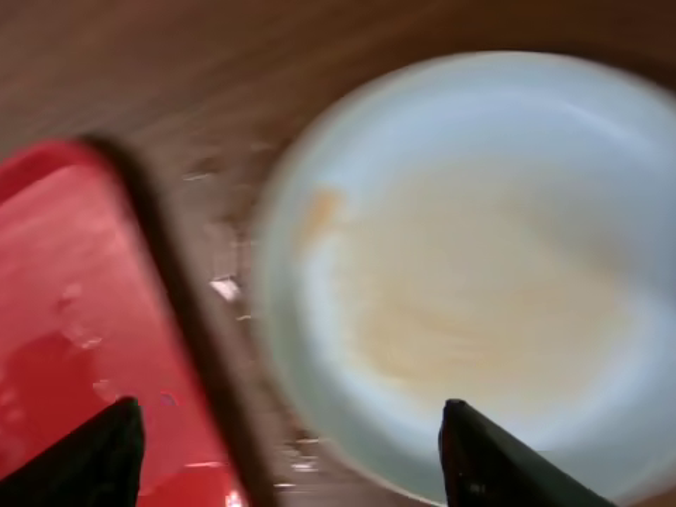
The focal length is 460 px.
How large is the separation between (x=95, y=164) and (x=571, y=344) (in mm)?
255

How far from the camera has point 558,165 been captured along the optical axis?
19.3 cm

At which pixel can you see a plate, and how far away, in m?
(493, 268), 0.207 m

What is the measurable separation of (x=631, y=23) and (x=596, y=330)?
0.121 meters

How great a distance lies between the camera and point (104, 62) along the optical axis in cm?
24.0

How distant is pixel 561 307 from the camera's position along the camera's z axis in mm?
203

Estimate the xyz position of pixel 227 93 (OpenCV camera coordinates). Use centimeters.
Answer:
(-5.6, -8.1, 22.7)

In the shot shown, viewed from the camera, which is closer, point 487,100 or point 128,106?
point 487,100

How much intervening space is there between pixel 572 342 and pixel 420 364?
0.065m

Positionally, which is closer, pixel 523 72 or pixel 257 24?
pixel 523 72

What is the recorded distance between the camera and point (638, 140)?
0.181 m

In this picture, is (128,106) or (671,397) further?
(128,106)

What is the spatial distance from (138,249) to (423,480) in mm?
190

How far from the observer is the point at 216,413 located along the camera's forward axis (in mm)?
257

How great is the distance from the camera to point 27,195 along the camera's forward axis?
0.860ft

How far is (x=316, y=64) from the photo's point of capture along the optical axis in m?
0.215

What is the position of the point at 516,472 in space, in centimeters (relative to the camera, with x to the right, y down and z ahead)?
(2.5, 3.1, 6.7)

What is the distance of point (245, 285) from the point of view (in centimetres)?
24.0
